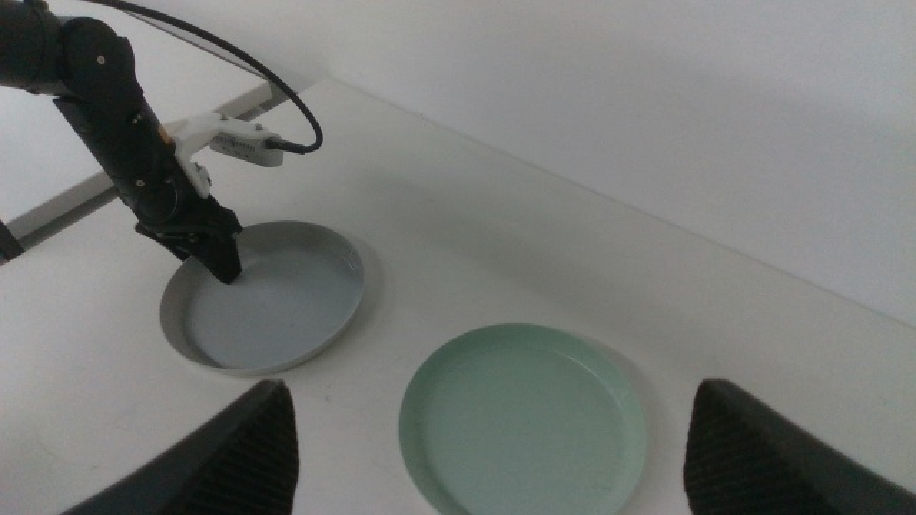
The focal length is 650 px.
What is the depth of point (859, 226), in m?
0.55
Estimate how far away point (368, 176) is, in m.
0.73
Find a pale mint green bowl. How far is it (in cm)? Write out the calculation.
Location: (523, 422)
Edges: (400, 419), (643, 419)
Size in the image = 643 − 400 = 243 px
True size ≈ 18.9 cm
Distance from the camera = focal length × true size / size in the image = 650 × 18.9 / 243 = 50.6 cm
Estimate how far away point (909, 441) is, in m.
0.50
